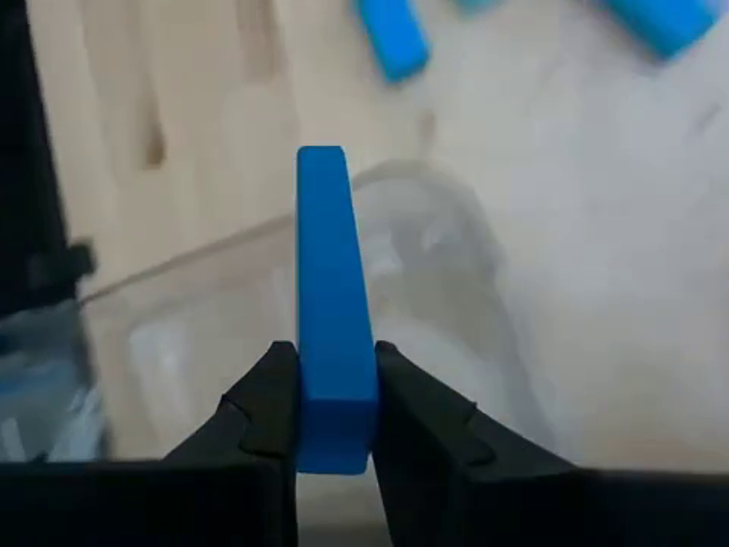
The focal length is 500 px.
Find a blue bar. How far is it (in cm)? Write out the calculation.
Pixel: (337, 357)
Opposite edges: (298, 310), (367, 309)
Size in the image = sqrt((367 - 298)**2 + (310 - 309)**2) = 69 px
Physical size ~ 1.4 cm
Distance from the camera = focal length * physical size / size in the image = 500 * 1.4 / 69 = 10.1 cm
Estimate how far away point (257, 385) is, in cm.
8.1
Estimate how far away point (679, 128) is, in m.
0.238
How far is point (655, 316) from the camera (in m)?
0.245
